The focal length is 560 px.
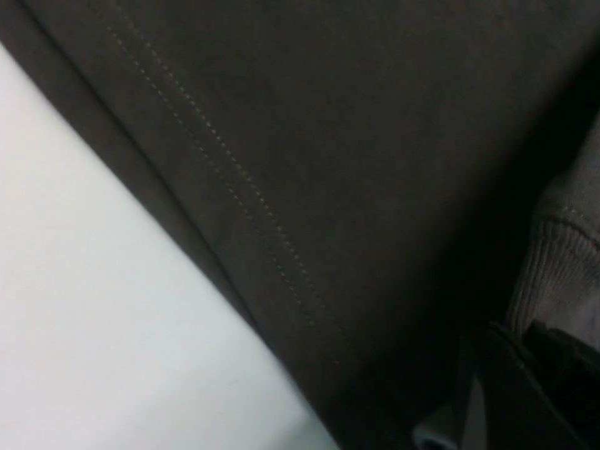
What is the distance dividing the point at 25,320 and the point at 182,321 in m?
0.048

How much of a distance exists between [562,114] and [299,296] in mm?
103

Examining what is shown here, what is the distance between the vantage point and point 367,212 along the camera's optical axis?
0.181 metres

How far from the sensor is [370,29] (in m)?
0.176

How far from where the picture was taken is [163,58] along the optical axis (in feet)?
0.563

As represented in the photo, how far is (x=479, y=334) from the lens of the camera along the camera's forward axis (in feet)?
0.362

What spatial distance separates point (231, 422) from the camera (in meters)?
0.183

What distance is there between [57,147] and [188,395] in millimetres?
87

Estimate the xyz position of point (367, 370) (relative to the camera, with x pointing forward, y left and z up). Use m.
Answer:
(0.183, -0.022, -0.047)

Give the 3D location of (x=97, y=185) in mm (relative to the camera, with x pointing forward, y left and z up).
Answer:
(174, 62, 12)

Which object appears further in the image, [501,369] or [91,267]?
[91,267]

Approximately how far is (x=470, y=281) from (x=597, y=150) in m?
0.054

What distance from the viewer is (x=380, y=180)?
0.593 feet

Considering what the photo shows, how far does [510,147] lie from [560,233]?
0.133 feet

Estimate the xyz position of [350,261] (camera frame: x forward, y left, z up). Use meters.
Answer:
(0.182, -0.016, -0.012)

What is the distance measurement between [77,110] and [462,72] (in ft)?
0.392

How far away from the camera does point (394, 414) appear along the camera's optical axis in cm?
18.5

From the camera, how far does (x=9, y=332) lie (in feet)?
0.576

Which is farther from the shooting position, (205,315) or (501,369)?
(205,315)

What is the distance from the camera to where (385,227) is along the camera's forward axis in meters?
0.182
